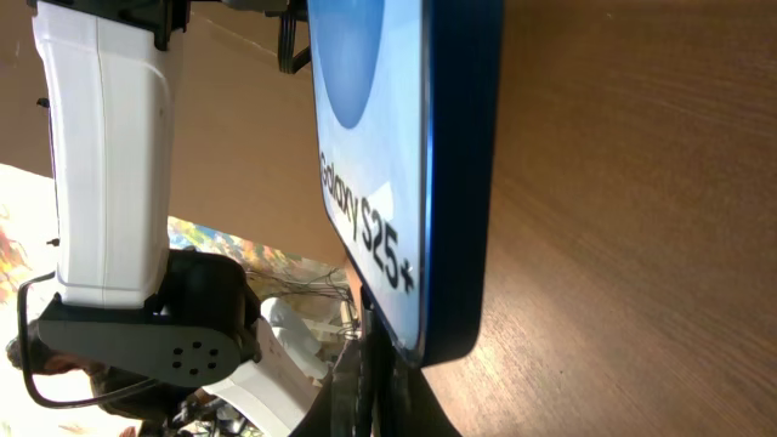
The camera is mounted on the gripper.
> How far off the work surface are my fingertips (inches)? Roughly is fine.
I'd estimate 12 in.
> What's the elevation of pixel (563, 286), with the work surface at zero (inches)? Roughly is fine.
It's 0 in up.
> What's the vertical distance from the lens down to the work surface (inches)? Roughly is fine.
The camera is at 14 in.
